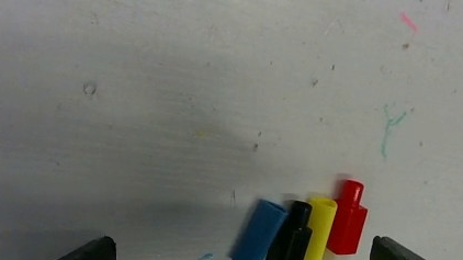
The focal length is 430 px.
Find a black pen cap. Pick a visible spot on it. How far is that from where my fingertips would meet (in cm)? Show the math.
Where the fingertips would meet: at (248, 249), depth ≈ 14.8 cm
Black pen cap: at (285, 255), depth ≈ 18.5 cm
Forward = object depth − fingertip depth = 18.5 − 14.8 = 3.7 cm
Right of the fingertips ≈ 1.4 cm
Down from the fingertips ≈ 0.8 cm
Straight-line distance = √(forward² + right² + down²) = √(3.7² + 1.4² + 0.8²) = 4.0 cm
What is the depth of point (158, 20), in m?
0.140
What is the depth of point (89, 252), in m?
0.132
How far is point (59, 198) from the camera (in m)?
0.143
